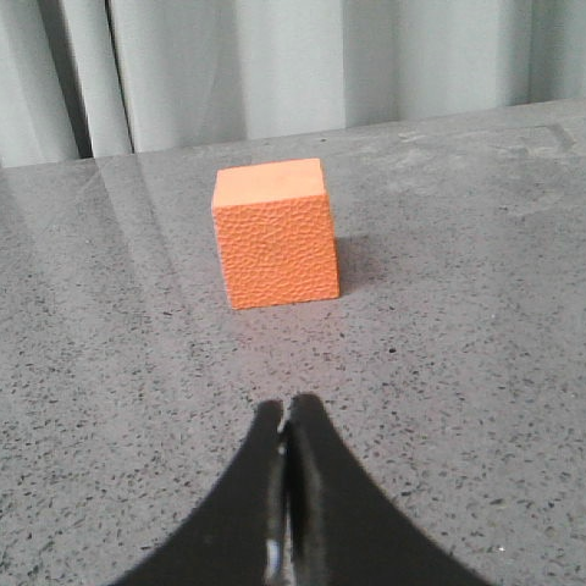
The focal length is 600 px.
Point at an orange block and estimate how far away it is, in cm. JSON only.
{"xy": [270, 206], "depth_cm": 29.3}
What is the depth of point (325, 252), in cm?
30.6
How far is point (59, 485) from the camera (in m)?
0.222
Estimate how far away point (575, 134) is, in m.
0.521
